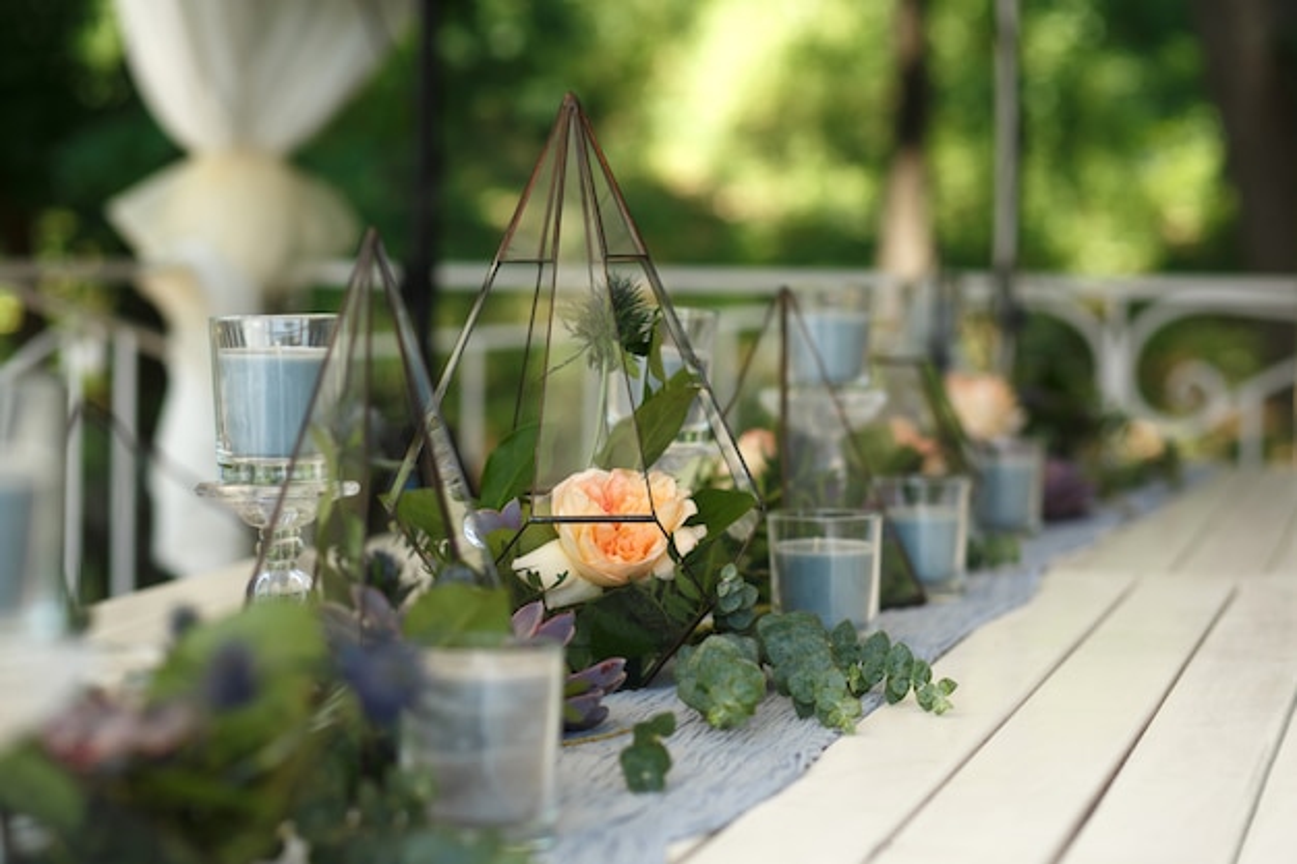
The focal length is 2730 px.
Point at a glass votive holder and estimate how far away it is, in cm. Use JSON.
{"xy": [490, 738], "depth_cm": 103.1}
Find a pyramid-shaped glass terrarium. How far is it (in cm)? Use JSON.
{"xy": [597, 419], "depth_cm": 132.0}
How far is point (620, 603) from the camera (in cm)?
130.5
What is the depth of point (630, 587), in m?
1.30
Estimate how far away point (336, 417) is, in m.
1.10
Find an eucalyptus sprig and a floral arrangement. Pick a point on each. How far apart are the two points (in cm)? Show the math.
Eucalyptus sprig: pixel (804, 672), depth ≈ 129.0 cm
Floral arrangement: pixel (618, 504), depth ≈ 127.5 cm
Gap in the image plane ≈ 11.9 cm
Depth gap = 129.0 − 127.5 = 1.5 cm
Straight-line distance = √(gap in the image plane² + depth gap²) = √(11.9² + 1.5²) = 12.0 cm
